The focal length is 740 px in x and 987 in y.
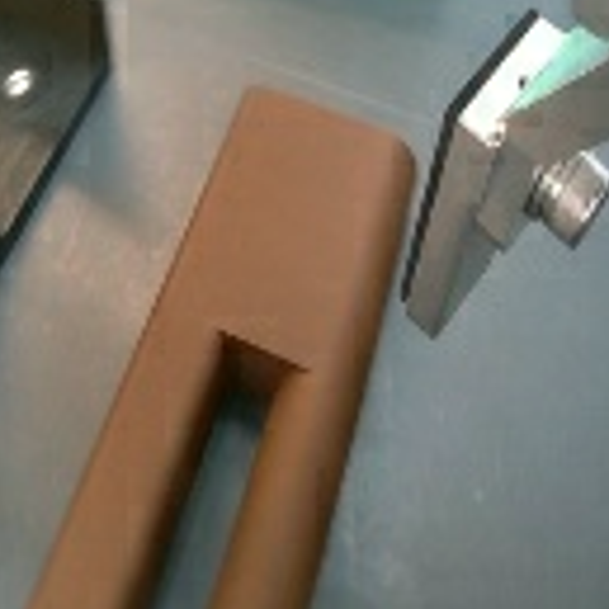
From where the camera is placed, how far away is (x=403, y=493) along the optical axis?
21.7 centimetres

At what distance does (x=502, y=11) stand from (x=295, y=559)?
208mm

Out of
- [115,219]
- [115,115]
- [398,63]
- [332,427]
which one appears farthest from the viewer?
[398,63]

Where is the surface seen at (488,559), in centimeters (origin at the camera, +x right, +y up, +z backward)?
(5.0, -5.2, -21.1)

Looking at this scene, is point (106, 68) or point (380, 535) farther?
point (106, 68)

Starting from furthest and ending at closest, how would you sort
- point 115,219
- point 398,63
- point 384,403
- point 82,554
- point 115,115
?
1. point 398,63
2. point 115,115
3. point 115,219
4. point 384,403
5. point 82,554

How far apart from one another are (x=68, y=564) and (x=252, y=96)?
0.130 m

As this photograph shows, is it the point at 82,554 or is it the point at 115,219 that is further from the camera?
the point at 115,219

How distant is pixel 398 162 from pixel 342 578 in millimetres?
100

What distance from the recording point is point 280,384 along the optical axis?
0.209 m

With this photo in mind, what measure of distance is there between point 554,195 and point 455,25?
0.213m

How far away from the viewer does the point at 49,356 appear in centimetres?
22.6

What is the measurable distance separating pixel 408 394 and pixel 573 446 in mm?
49

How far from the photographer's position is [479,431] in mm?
228

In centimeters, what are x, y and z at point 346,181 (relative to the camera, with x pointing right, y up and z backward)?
(1.3, 2.9, -23.5)

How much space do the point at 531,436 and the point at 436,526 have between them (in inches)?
1.48

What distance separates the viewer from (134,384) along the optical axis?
198 millimetres

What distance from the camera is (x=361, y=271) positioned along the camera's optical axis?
0.726 ft

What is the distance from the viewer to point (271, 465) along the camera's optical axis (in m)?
0.194

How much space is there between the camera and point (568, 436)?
23.0cm

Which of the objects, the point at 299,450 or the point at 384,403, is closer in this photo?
the point at 299,450

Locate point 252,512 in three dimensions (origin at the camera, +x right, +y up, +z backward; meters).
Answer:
(-0.014, -0.039, -0.189)

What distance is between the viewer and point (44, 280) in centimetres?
23.9
